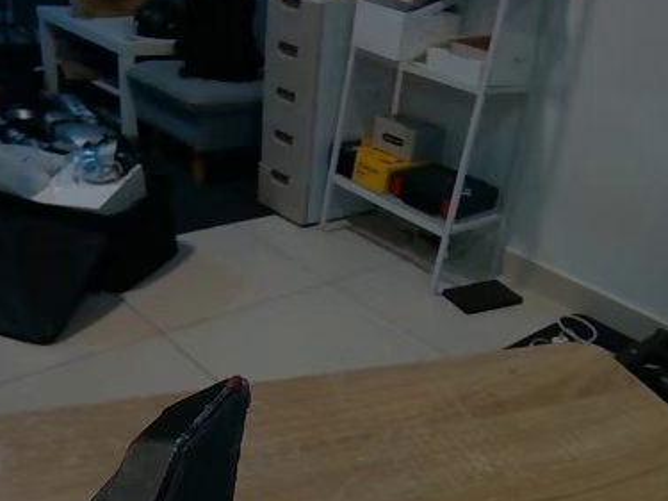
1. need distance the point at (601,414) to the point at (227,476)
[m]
Measured point to point, the point at (601,414) and the point at (227,476) are 0.413 metres apart.
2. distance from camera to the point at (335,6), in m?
The camera is separated from the point at (335,6) by 1.763 metres.
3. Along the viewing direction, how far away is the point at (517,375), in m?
The estimated depth of the point at (517,375) from the camera is 0.478 metres.
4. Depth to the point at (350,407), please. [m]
The range from the camera to the point at (350,407) is 0.425 metres.
